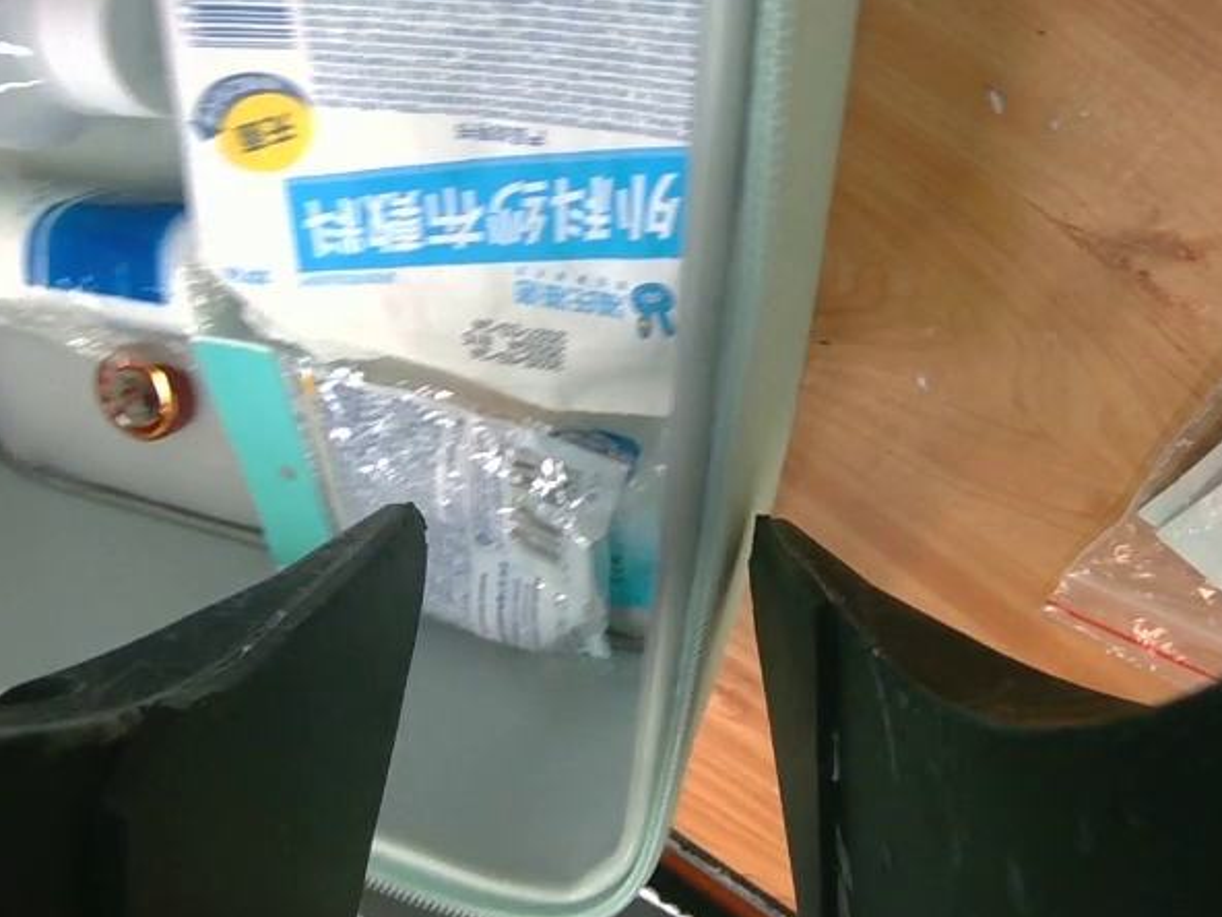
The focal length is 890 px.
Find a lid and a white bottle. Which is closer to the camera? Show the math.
Lid: at (95, 23), depth ≈ 15.6 cm
White bottle: at (58, 250), depth ≈ 19.3 cm
Comparison: 15.6 < 19.3
Closer: lid
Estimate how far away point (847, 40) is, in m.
0.15
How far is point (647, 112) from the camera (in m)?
0.13
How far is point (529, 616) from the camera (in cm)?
19.8
